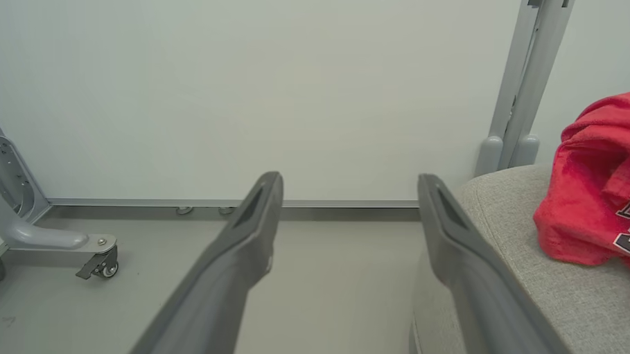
Camera distance of the point at <71, 217>? Answer in a sentence.
Along the camera's viewing axis, the point at <71, 217> is 858 millimetres out.

Does the camera see the point at <123, 195> at a greater distance than the point at <524, 156>?
Yes

Need to know if the point at <105, 296> is further from the camera than the point at <304, 24>.
Yes

Which object, the point at <258, 228> or the point at <502, 129>, has more distance to the camera? Answer in a sentence.
As for the point at <258, 228> and the point at <502, 129>, the farther away is the point at <502, 129>.

How far is the point at <502, 129> away from the point at <258, 228>? Answer in a sentence.
From the point at <502, 129> to the point at <258, 228> it is 644 millimetres.

The point at <524, 156> is how far from the point at <123, 195>? Answer in a sentence.
distance from the point at <123, 195> to the point at <524, 156> is roughly 841 millimetres

